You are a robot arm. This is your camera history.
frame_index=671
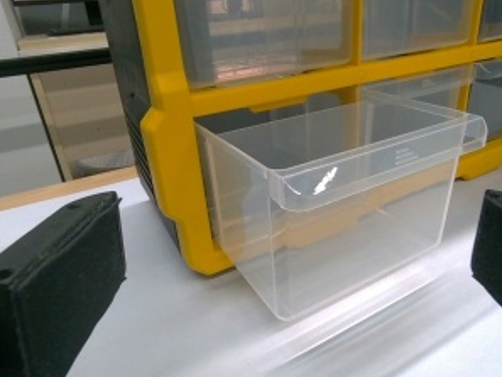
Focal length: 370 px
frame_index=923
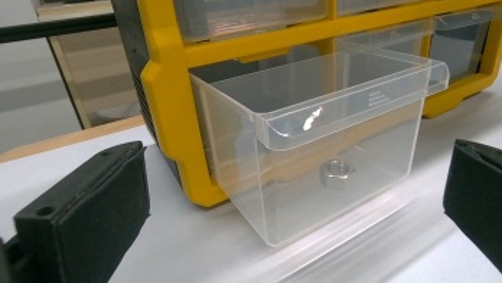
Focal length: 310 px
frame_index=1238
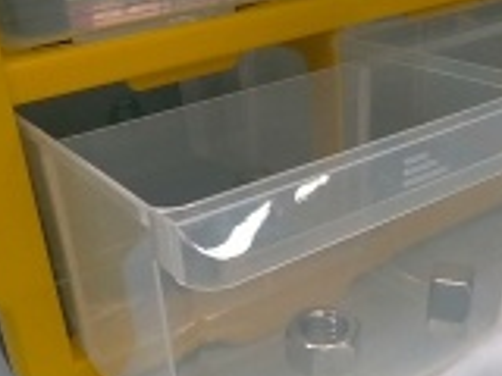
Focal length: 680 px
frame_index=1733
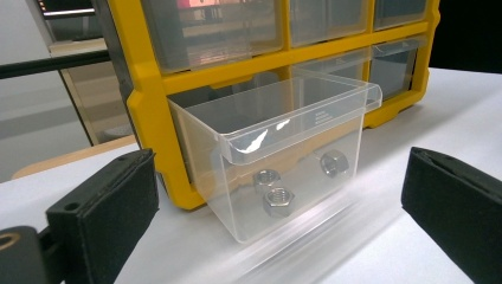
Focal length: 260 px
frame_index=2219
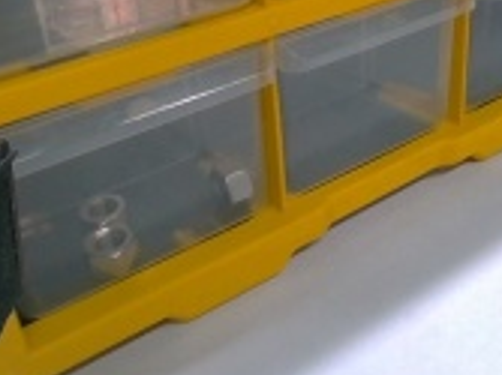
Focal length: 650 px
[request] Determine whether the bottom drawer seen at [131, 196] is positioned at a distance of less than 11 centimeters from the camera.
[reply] no
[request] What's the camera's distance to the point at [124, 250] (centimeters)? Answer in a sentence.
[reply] It's about 25.9 centimeters away.
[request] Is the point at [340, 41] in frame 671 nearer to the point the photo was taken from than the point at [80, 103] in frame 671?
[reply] yes
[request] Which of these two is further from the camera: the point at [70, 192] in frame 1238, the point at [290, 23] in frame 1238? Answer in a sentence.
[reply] The more distant is the point at [290, 23] in frame 1238.
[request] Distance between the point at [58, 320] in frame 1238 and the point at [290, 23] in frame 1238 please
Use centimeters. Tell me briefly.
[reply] Looks like 12.3 centimeters.
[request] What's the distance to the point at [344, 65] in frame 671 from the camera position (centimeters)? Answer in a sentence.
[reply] That's 24.1 centimeters.
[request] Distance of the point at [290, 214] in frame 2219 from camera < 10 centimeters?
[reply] no
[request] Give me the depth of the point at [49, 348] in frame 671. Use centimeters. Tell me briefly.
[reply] Looks like 6.4 centimeters.
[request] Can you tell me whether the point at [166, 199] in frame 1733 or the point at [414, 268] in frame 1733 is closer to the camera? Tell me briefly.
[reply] Looks like the point at [414, 268] in frame 1733.
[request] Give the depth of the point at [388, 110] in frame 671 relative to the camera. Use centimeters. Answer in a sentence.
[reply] It's about 22.7 centimeters away.
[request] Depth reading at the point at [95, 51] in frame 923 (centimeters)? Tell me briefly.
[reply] Estimated at 122.3 centimeters.
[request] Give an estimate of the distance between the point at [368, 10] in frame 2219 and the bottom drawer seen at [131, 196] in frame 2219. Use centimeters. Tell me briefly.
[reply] roughly 12.7 centimeters
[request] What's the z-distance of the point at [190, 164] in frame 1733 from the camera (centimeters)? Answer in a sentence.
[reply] It's 20.2 centimeters away.
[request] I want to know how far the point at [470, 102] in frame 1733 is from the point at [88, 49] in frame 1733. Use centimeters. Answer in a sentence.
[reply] I'd say 137.2 centimeters.
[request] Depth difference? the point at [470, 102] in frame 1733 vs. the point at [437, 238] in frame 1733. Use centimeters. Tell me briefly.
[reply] 31.0 centimeters.
